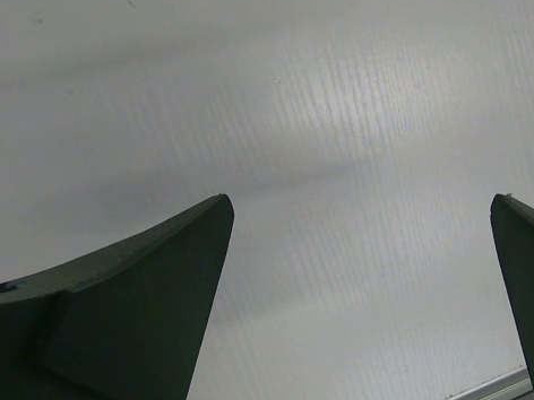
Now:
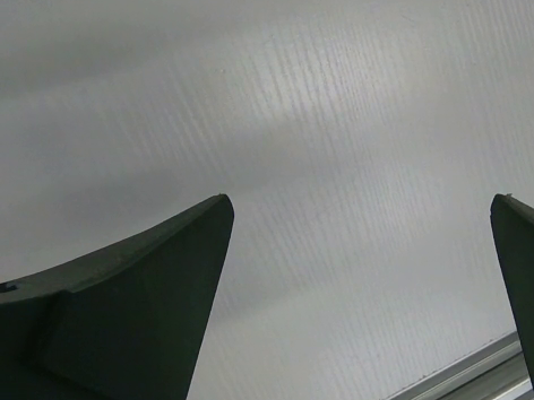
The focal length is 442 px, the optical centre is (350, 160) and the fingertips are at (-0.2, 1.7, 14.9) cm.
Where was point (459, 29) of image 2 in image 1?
[505, 54]
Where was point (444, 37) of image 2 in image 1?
[489, 61]
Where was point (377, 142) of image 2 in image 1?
[418, 159]
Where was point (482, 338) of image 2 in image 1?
[511, 363]
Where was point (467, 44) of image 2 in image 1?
[512, 69]
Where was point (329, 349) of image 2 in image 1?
[358, 358]
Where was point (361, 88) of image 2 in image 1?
[406, 106]
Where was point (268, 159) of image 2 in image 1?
[314, 168]
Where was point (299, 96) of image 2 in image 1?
[347, 110]
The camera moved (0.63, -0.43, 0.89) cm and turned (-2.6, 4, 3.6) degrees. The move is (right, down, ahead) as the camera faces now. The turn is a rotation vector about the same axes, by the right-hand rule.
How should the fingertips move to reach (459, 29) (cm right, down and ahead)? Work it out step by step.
Same point in image 1: (505, 54)
Lens distortion: small
With the camera's turn undone = (505, 54) rotated by (2.6, -4, -3.6) degrees = (465, 27)
Disparity in x = 465 - 459 = 6 px, too small to triangulate
Depth by eye ≈ 24.9 cm
Right of the camera ≈ 6.3 cm
Down from the camera ≈ -7.4 cm
From the fingertips = (right, down, depth) - fingertips = (6.3, -7.4, 24.9) - (-0.2, 1.7, 14.9) = (6.5, -9.1, 10.0) cm
Would closing now pinch that exact spot? no
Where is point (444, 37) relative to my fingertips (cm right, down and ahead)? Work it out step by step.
Same point in image 1: (489, 61)
Lens distortion: small
With the camera's turn undone = (489, 61) rotated by (2.6, -4, -3.6) degrees = (450, 34)
Disparity in x = 450 - 444 = 6 px, too small to triangulate
Depth by eye ≈ 24.7 cm
Right of the camera = (x - centre x) * depth / focal length = (444 - 350) * 24.7 / 442 = 5.3 cm
Down from the camera = (y - centre y) * depth / focal length = (37 - 160) * 24.7 / 442 = -6.9 cm
From the fingertips = (right, down, depth) - fingertips = (5.3, -6.9, 24.7) - (-0.2, 1.7, 14.9) = (5.5, -8.6, 9.8) cm
Would closing now pinch that exact spot? no
